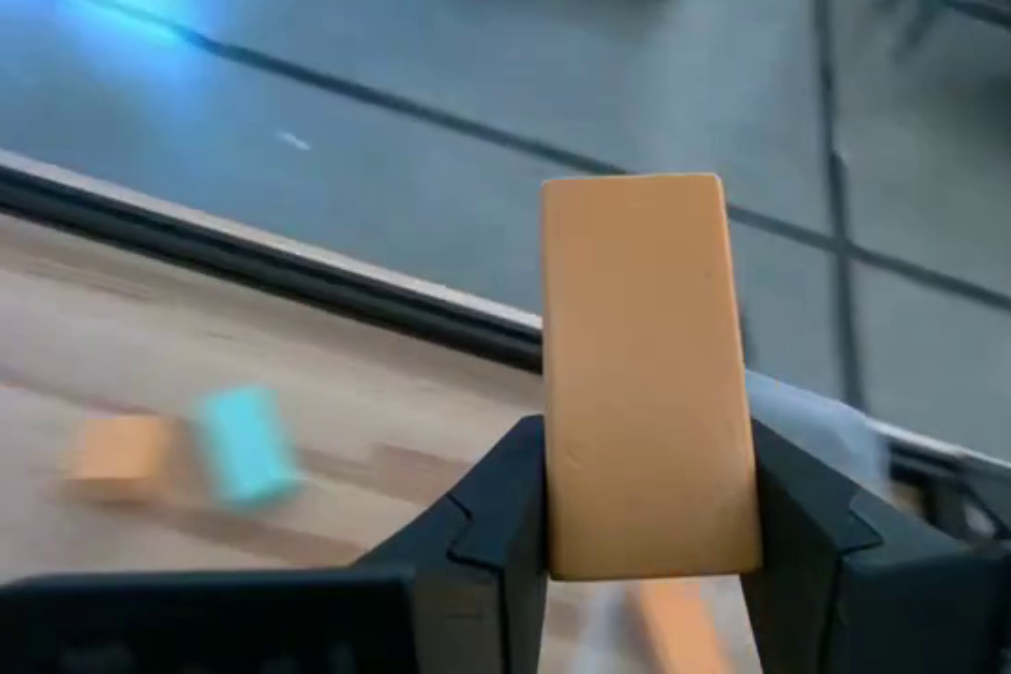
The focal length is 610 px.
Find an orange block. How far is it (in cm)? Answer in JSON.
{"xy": [118, 459], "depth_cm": 26.7}
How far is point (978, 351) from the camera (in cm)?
181.7
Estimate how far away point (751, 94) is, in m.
2.41
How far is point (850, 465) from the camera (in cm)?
34.2
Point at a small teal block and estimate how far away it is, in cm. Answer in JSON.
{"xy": [248, 448], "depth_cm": 29.7}
